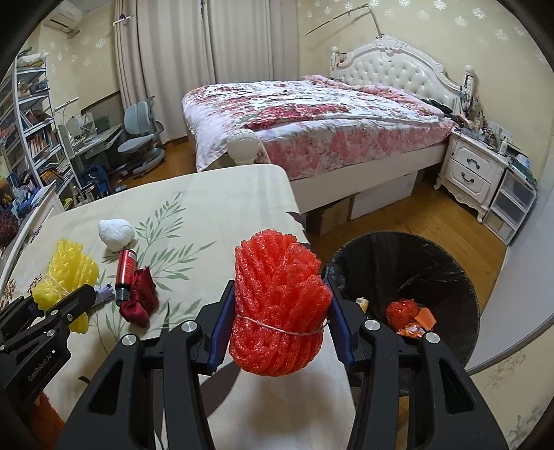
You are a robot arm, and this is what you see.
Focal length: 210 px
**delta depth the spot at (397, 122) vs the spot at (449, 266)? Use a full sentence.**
The distance from the camera to the spot at (397, 122) minus the distance to the spot at (449, 266) comes out to 0.562 m.

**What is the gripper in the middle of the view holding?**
A crumpled red ball with a band around it

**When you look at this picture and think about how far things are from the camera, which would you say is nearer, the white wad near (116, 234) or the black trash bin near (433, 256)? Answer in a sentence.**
In the depth comparison of the white wad near (116, 234) and the black trash bin near (433, 256), the closer one is the white wad.

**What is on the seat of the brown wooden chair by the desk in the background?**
The chair is a grey office chair, not brown wood

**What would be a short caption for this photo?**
Robot grippers tidying a bedroom table

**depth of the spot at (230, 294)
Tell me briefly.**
The depth of the spot at (230, 294) is 0.102 m.

